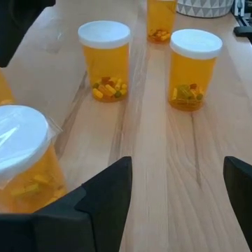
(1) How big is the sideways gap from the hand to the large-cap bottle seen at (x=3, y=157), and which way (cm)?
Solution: Roughly 7.7 cm left for the large-cap bottle seen at (x=3, y=157).
